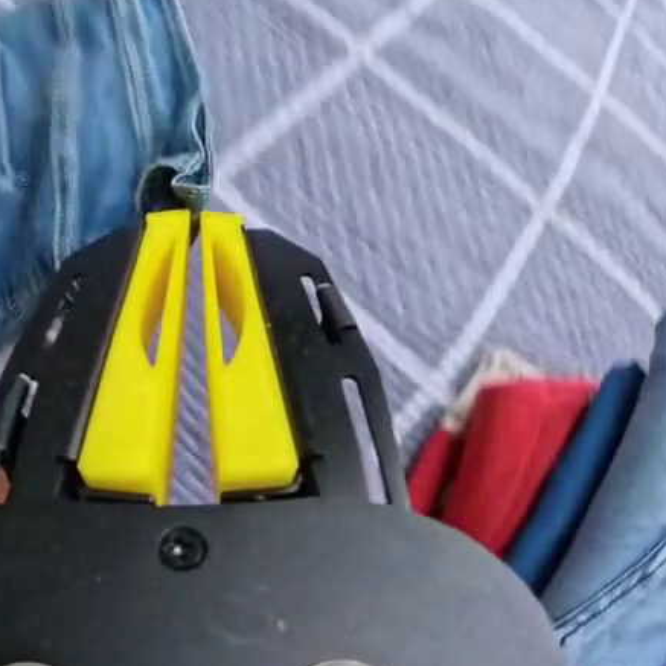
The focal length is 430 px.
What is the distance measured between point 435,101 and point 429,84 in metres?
0.02

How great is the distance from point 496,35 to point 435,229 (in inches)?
10.12

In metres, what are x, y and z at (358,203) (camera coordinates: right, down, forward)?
(0.023, -0.099, 0.326)

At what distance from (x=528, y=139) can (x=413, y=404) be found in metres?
0.27

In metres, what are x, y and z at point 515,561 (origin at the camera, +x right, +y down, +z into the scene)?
(0.114, 0.138, 0.237)

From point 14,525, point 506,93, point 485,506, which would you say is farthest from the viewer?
point 506,93

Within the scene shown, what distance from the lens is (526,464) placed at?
0.882 ft

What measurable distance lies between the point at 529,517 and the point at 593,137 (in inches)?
14.73

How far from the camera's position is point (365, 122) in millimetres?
336

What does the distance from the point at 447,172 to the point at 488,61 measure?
0.15 metres

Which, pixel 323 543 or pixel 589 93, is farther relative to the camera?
pixel 589 93

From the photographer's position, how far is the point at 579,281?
36.1 centimetres

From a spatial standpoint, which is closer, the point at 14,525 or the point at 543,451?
the point at 14,525

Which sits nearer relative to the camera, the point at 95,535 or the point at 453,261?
the point at 95,535

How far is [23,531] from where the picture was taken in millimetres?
46

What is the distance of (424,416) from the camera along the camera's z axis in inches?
12.39

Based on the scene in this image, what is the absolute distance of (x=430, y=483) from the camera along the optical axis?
0.961ft

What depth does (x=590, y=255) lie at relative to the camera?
1.210 ft

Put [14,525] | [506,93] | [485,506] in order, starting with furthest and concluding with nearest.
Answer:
[506,93] → [485,506] → [14,525]

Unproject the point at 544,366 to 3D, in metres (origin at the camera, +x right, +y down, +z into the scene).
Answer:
(0.172, 0.033, 0.339)

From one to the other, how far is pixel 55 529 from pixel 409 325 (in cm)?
29.1

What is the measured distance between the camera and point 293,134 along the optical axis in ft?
1.04

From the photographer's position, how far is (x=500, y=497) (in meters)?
0.26
